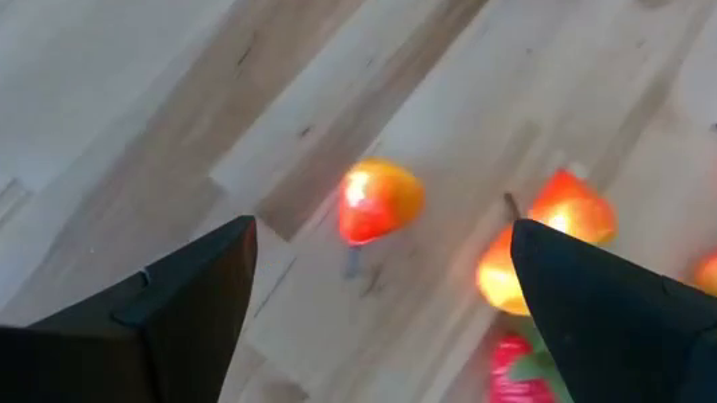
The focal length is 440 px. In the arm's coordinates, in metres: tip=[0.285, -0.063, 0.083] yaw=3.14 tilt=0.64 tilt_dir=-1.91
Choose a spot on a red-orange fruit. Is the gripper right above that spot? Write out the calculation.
Red-orange fruit: at (377, 200)
Going straight down, the gripper lands at: (326, 254)
Offset right in the image ≈ 0.013 m
Offset up in the image ≈ 0.018 m
Image right, in the arm's axes = (cos(yaw), sin(yaw)) = (cos(3.14), sin(3.14)) = (-1.000, 0.002)
Image up, in the arm's axes = (-sin(yaw), cos(yaw)) = (-0.002, -1.000)
Move = offset right · image right + offset up · image up = 0.013 · (-1.000, 0.002) + 0.018 · (-0.002, -1.000) = (-0.013, -0.018) m
Target = tip + move = (0.285, -0.063) + (-0.013, -0.018) = (0.272, -0.081) m
Length of the move = √((-0.013)² + (-0.018)²) = 0.022 m
Lined up (within 0.02 m)? 0.022 ≥ 0.02, so no
